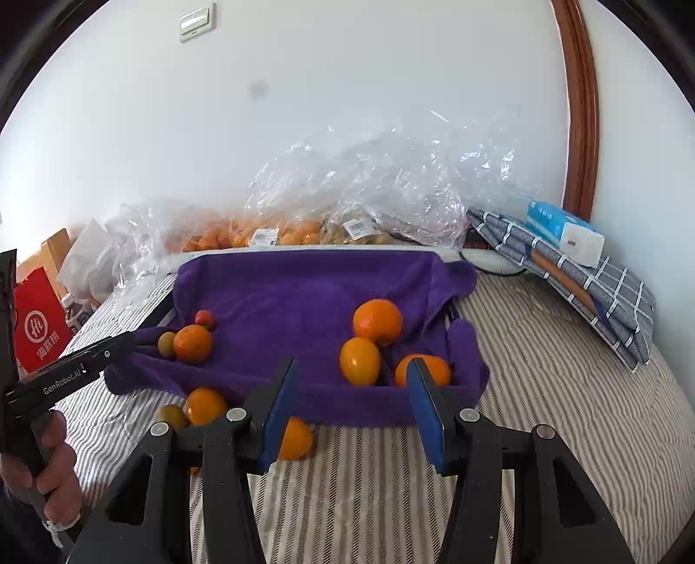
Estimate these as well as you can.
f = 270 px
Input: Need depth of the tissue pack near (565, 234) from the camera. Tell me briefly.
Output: About 28.4 cm.
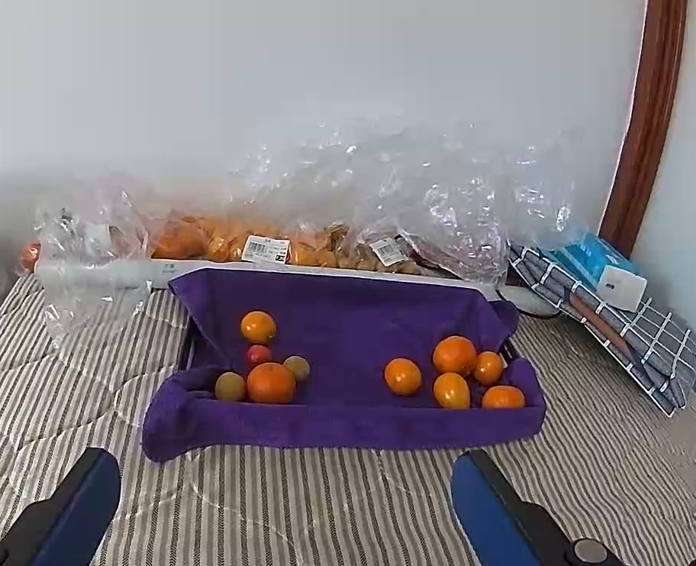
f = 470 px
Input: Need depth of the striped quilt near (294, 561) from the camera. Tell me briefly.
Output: About 27.0 cm.
